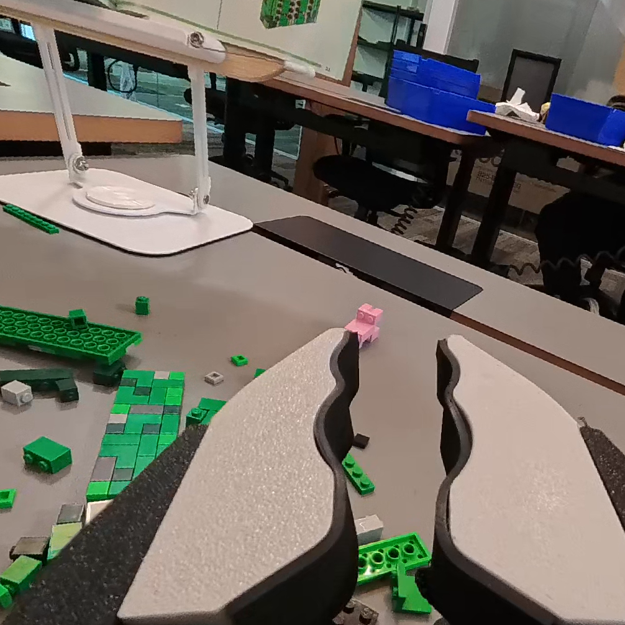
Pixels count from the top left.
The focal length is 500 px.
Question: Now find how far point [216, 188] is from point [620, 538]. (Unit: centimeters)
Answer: Straight line: 69.5 centimeters.

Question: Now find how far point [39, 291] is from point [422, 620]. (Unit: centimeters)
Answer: Straight line: 33.3 centimeters.

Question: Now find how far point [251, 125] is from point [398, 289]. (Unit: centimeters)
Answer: Straight line: 220.4 centimeters.

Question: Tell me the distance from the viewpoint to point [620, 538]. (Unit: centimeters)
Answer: Around 6.2 centimeters.

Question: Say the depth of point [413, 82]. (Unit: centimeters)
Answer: Depth: 195.7 centimeters.

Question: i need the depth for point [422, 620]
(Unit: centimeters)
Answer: Somewhere near 18.4 centimeters.

